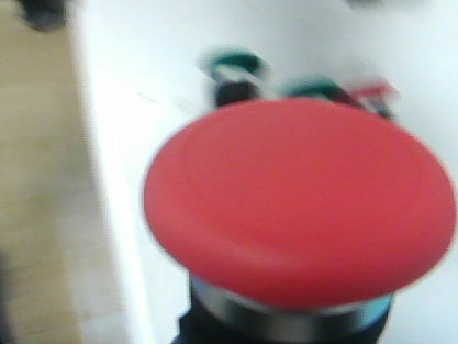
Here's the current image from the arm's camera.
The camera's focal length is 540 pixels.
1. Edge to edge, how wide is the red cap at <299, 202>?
4.4 cm
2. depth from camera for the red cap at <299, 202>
7.3 cm
